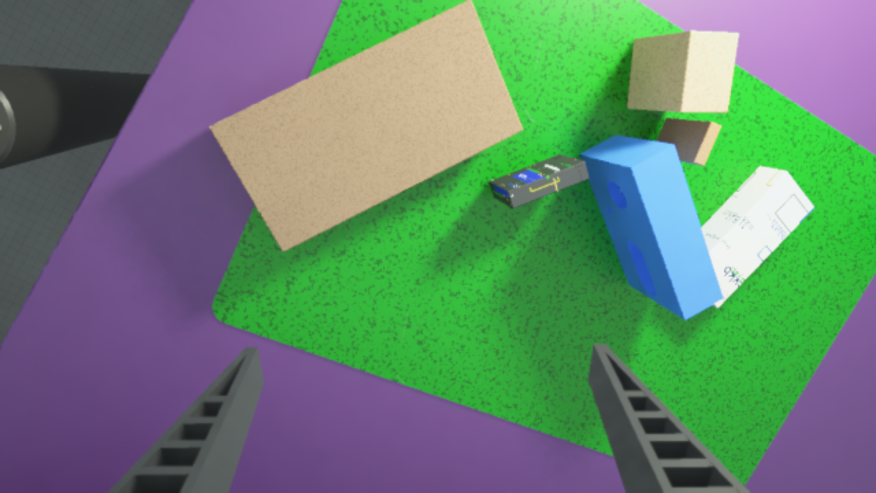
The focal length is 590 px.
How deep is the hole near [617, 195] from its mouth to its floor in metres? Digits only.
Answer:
0.010
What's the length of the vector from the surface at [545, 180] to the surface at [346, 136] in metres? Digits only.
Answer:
0.181
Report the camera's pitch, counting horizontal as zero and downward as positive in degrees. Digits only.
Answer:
70
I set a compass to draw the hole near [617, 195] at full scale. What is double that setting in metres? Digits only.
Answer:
0.030
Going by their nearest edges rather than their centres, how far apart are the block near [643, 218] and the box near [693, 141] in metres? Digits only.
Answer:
0.029
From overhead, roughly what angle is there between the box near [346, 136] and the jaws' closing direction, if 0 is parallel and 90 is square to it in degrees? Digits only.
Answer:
25
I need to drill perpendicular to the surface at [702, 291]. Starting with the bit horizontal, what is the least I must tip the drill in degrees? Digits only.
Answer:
90
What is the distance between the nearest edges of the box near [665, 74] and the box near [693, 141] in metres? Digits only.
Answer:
0.009
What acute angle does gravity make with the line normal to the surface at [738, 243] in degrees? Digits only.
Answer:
0
